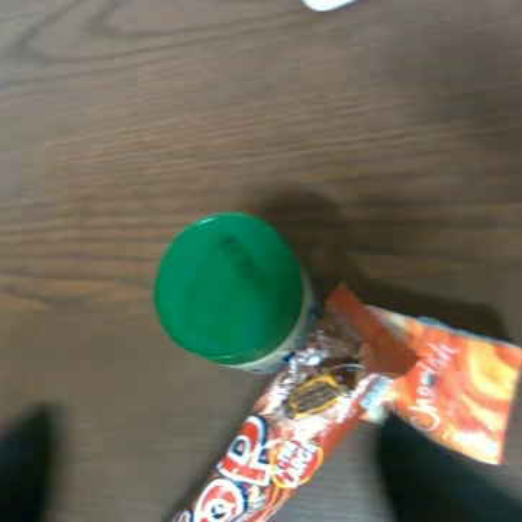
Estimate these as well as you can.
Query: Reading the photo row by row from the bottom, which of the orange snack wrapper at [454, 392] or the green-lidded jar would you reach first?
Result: the orange snack wrapper
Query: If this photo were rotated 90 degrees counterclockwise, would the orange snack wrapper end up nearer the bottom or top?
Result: top
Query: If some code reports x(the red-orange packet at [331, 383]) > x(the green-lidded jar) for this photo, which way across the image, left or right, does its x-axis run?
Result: right
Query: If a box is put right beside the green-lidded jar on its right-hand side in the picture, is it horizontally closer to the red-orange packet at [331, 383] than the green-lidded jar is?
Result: yes
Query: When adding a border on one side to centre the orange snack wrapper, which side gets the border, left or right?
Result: right
